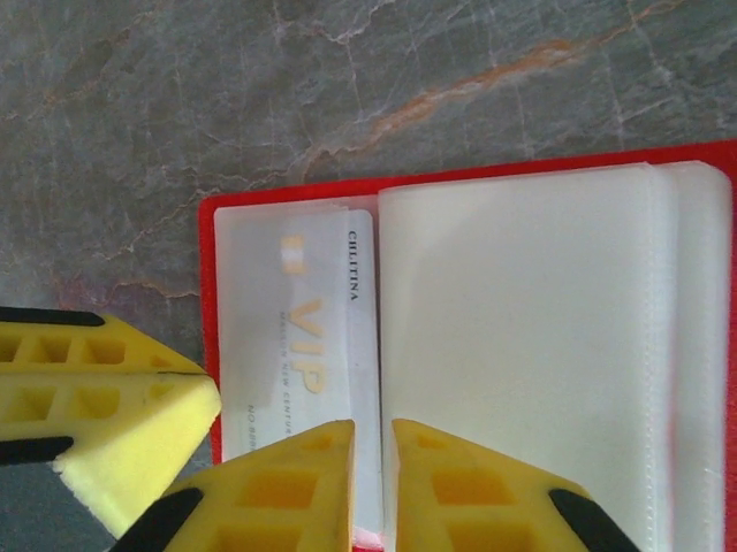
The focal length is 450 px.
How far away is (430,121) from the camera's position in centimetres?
11.5

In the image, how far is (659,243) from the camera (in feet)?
0.269

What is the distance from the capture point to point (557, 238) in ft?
0.295

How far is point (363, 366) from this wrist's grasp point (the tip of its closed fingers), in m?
0.027

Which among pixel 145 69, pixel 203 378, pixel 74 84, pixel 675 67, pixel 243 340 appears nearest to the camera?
pixel 675 67

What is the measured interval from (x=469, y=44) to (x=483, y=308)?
0.064 metres

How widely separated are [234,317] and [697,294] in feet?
0.398

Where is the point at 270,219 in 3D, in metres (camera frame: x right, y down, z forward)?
(-0.030, -0.016, 0.133)

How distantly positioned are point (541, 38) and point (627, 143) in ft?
0.100

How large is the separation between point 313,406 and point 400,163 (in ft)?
0.235

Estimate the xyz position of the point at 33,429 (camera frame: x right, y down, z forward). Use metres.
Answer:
(-0.072, 0.033, 0.094)

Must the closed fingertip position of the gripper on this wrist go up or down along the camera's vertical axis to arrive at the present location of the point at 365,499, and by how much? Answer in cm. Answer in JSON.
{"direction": "down", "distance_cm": 2.4}

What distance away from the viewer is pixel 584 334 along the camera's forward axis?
3.49 inches

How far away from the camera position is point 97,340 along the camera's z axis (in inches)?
4.79

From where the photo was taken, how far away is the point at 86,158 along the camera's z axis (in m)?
0.203

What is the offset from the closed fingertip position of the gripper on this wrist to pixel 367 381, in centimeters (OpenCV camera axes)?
(-0.2, -0.7, 2.5)

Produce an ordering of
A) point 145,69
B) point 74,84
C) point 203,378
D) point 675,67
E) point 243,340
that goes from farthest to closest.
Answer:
point 74,84 > point 145,69 > point 243,340 > point 203,378 > point 675,67

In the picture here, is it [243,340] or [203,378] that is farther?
[243,340]

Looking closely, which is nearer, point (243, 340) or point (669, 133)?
point (669, 133)

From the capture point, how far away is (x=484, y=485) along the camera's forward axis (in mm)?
71

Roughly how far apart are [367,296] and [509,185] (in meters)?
0.045

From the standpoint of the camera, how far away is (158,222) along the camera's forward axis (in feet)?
0.582

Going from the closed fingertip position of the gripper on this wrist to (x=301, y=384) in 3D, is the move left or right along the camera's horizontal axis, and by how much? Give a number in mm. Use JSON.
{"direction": "left", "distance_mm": 21}

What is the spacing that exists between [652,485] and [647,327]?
0.030 m

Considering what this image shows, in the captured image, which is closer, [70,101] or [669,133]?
[669,133]

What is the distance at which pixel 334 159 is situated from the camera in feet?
0.431

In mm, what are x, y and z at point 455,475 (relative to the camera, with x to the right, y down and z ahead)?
(13, 32, 71)
